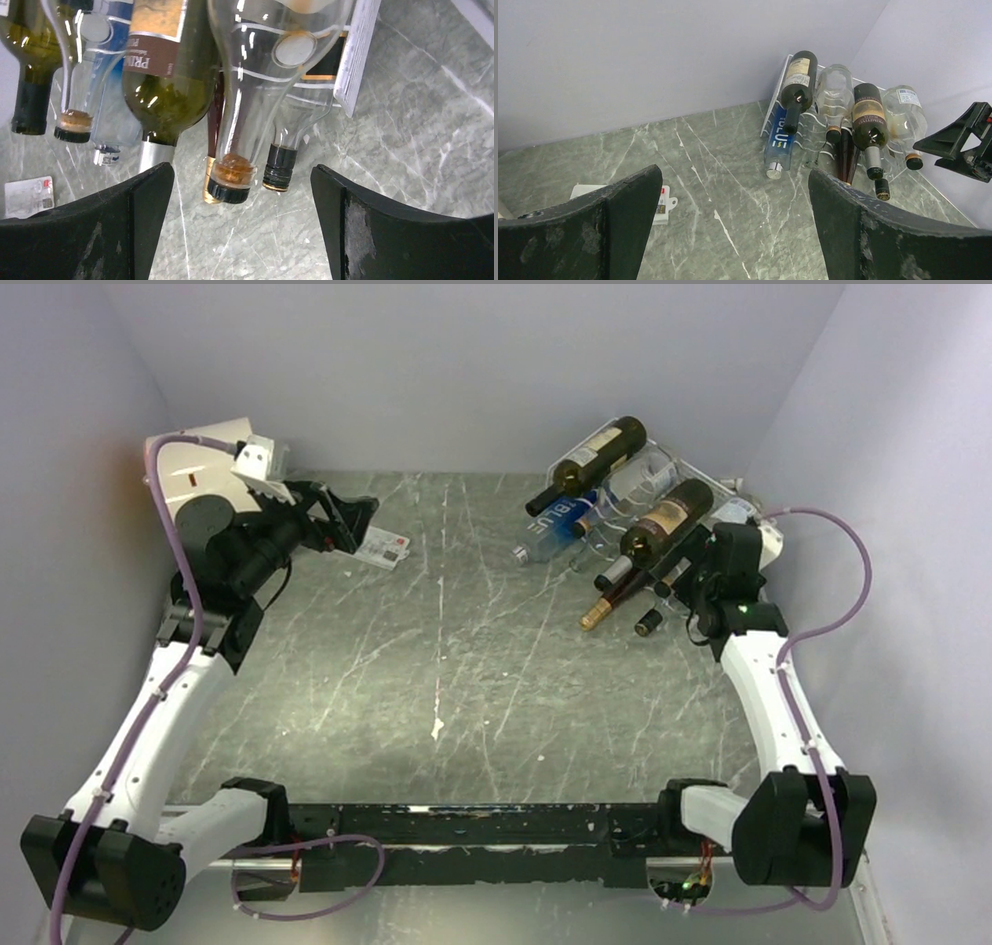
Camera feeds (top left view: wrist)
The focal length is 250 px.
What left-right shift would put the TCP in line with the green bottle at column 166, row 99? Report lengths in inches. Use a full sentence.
Compared with the fingertips, the green bottle at column 166, row 99 sits off to the side by 2.3 inches to the left.

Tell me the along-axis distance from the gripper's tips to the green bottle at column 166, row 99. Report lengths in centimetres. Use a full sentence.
Moving straight along its axis, the tool tip reaches the level of the green bottle at column 166, row 99 after 6.1 centimetres.

